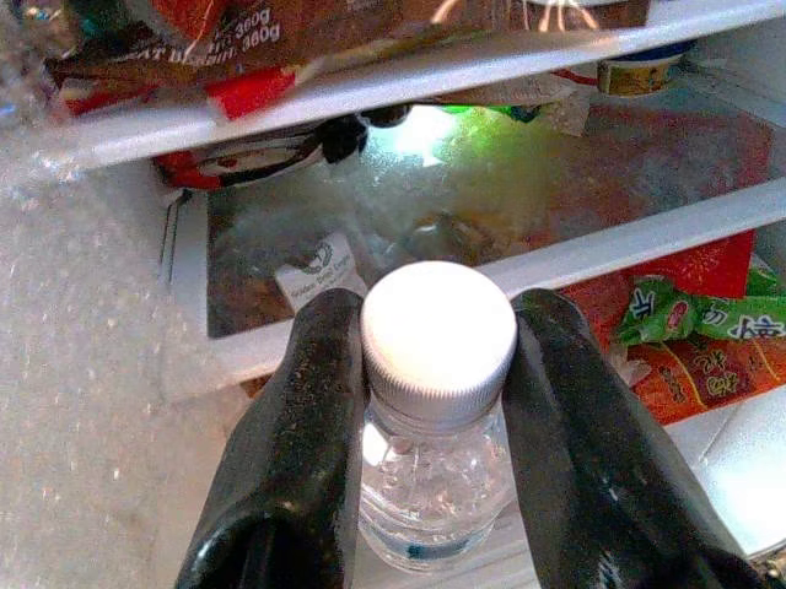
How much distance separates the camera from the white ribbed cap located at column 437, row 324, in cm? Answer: Depth: 8.7 cm.
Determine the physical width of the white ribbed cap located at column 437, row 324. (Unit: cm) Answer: Something like 2.5 cm.
